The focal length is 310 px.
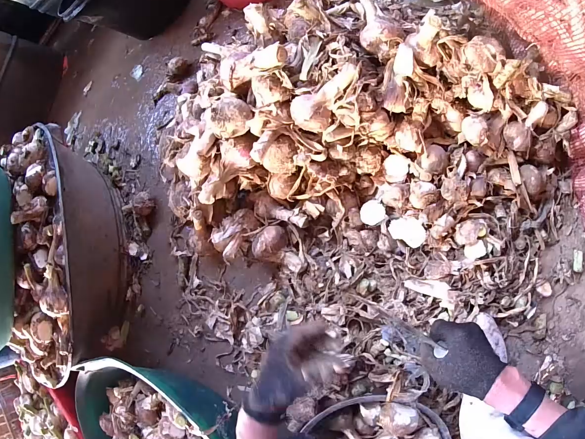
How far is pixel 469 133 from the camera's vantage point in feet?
1.175

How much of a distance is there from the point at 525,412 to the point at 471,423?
0.472ft

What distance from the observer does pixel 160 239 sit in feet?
2.048

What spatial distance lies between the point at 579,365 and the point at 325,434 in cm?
50.9

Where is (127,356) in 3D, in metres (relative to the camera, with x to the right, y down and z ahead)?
(-0.469, 0.353, 0.688)

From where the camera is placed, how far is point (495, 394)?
0.237 meters

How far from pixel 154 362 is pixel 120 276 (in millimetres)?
226

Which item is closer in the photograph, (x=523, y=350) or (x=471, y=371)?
(x=471, y=371)

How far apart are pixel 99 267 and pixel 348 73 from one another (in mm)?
571

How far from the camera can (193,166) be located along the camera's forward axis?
0.440 m

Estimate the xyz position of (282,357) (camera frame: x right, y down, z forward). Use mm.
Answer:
(-14, 153, 317)

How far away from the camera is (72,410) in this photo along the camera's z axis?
503 millimetres

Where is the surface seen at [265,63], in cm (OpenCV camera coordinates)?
(-3.9, -20.0, 35.3)

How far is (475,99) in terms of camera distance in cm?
35.8

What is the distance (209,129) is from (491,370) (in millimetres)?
493

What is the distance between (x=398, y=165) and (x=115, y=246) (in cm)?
59.5

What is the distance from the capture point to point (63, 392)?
49.5 cm

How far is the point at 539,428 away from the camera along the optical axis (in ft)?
0.595

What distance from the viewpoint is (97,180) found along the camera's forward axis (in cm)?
60.9
